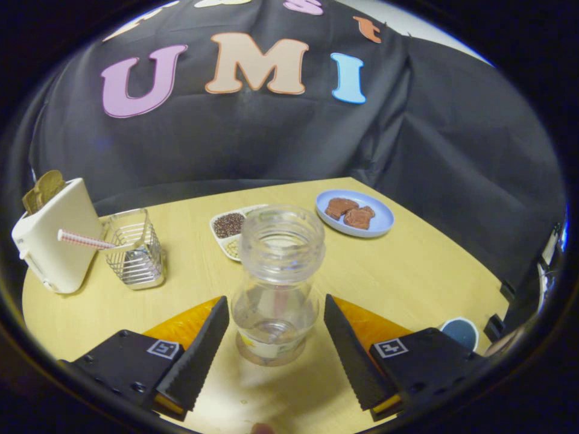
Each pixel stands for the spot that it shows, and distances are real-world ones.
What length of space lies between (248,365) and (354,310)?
0.167 meters

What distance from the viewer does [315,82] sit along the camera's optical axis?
0.559m

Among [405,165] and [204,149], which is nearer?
[204,149]

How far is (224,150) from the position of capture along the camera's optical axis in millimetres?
577

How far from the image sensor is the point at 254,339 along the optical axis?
0.387 feet

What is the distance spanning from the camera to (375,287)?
11.54 inches

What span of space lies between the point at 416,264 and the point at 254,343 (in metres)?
0.368

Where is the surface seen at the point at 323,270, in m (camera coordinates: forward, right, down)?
(0.326, 0.059, 0.106)

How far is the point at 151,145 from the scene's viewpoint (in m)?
0.458

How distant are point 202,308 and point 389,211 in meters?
0.494

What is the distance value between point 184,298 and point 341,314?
23.4 centimetres

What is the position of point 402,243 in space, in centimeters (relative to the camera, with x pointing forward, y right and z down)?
(41.2, 27.0, 7.0)

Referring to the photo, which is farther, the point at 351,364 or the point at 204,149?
the point at 204,149

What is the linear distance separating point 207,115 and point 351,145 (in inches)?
22.95

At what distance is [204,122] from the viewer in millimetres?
497

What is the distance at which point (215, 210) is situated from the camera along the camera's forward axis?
45.1 cm

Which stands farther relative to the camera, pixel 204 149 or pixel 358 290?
pixel 204 149

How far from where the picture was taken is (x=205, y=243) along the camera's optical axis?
0.350 m

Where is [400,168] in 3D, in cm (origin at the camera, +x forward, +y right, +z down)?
(88.9, 58.1, -29.5)

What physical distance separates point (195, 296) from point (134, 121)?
0.588 metres

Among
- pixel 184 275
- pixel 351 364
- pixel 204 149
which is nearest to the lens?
pixel 351 364

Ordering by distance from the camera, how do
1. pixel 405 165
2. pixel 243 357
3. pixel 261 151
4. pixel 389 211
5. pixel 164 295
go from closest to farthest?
pixel 243 357, pixel 164 295, pixel 389 211, pixel 261 151, pixel 405 165

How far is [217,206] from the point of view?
1.536 feet
